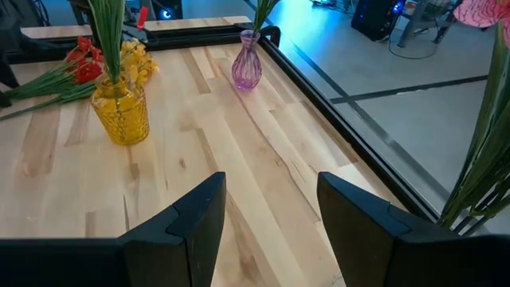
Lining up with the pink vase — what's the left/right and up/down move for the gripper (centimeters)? 2.4 cm left and 1.0 cm up.
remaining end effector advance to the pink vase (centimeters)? 42.2 cm.
